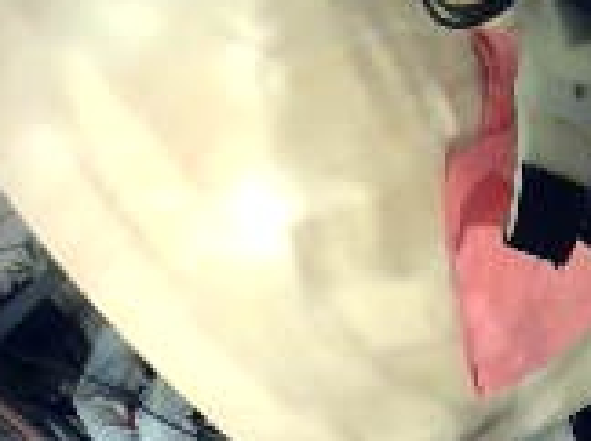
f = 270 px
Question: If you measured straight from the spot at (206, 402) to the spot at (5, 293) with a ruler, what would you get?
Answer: 2076 millimeters.

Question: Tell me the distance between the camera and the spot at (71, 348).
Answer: 1248 millimeters.

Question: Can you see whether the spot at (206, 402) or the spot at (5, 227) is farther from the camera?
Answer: The spot at (5, 227).

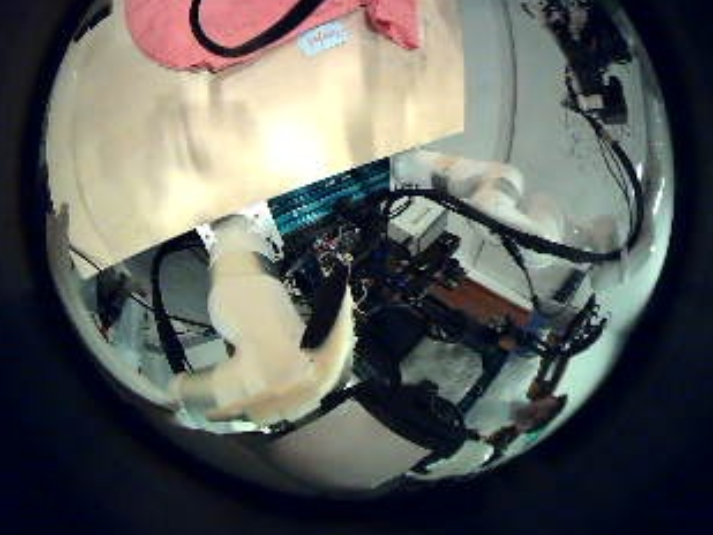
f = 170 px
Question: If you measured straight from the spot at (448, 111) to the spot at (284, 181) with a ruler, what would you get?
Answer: 551 millimeters.

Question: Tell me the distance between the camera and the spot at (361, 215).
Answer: 477 millimeters.

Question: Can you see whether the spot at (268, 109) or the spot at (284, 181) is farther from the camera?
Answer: The spot at (284, 181).

